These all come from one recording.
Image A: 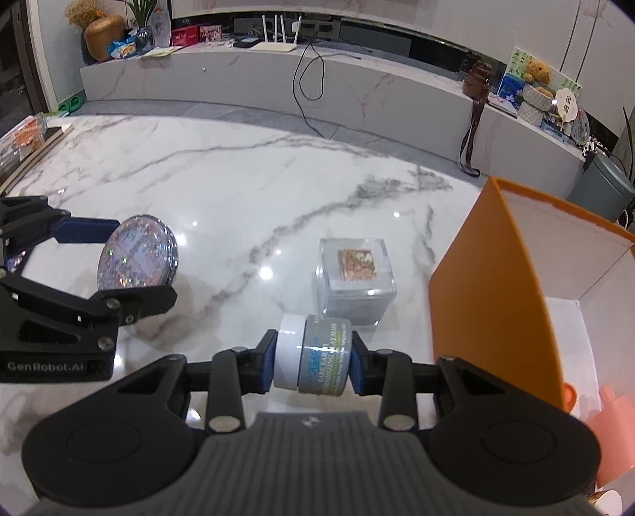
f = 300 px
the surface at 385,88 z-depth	1007 millimeters
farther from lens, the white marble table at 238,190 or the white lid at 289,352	the white marble table
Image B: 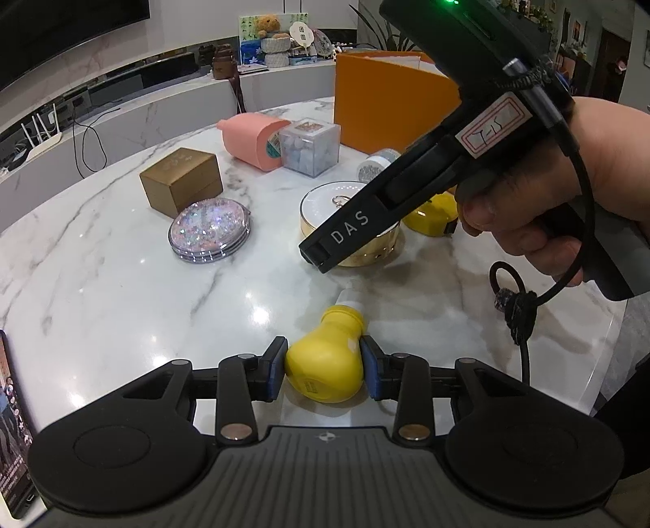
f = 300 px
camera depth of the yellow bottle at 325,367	114 millimeters
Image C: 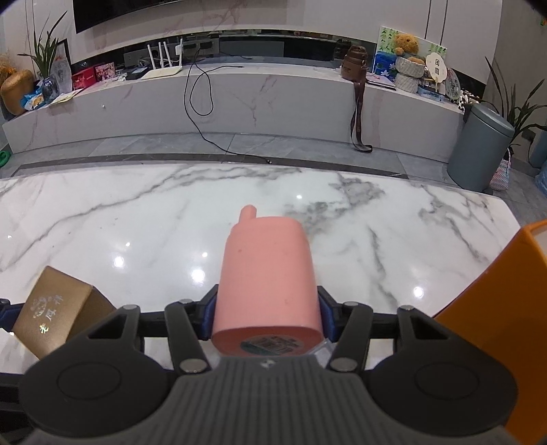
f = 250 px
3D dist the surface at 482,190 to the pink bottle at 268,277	1332 millimeters
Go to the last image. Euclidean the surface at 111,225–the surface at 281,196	164 millimeters
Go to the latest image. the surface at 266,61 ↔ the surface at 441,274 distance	1299 millimeters
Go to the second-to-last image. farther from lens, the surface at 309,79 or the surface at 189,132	the surface at 309,79
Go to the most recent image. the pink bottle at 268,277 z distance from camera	106 millimeters
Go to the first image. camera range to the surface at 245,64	1108 millimeters
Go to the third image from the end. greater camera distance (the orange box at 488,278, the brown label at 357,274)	the brown label
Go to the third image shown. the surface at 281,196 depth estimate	237 millimeters
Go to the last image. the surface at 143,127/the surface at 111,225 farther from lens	the surface at 143,127
